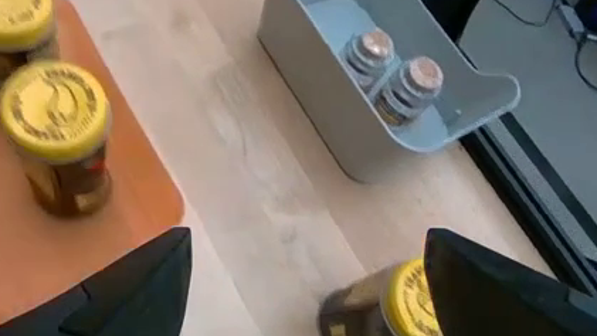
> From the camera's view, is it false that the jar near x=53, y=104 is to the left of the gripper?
No
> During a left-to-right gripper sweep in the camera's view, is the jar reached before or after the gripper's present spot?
Before
